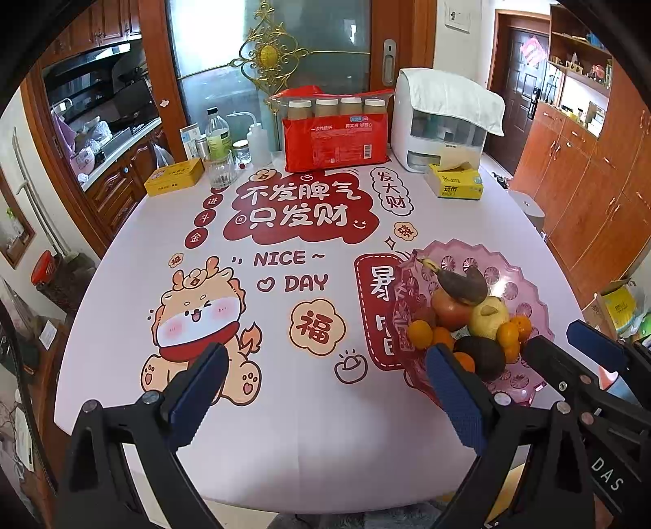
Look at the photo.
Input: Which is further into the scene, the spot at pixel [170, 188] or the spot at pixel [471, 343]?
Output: The spot at pixel [170, 188]
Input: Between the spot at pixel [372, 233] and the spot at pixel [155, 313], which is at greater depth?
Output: The spot at pixel [372, 233]
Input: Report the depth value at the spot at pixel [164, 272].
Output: 42.6cm
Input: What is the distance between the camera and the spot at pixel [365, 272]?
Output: 41.4cm
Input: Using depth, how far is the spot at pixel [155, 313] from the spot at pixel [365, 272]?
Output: 37.7cm
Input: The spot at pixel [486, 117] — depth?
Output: 44.7cm
